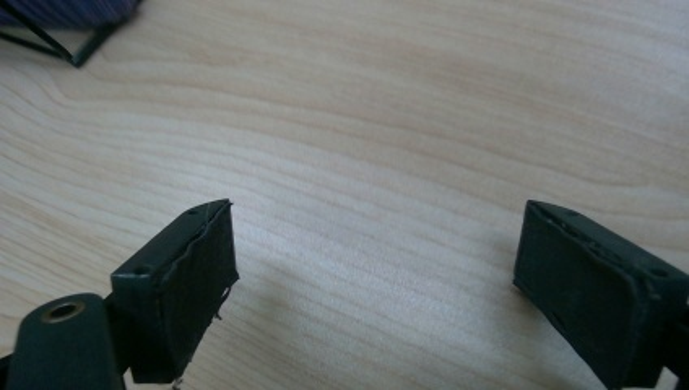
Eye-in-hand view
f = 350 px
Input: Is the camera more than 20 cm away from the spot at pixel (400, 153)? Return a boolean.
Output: false
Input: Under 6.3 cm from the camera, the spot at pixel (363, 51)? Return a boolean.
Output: false
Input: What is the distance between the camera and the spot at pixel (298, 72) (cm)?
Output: Approximately 14.9 cm.
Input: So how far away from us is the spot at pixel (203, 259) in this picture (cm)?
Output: About 7.5 cm from the camera.
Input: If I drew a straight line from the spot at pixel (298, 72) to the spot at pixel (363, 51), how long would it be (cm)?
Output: Around 2.9 cm, point to point.
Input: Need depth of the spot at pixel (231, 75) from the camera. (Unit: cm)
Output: Its depth is about 15.4 cm.
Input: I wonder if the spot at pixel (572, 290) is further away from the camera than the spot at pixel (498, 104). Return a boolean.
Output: false
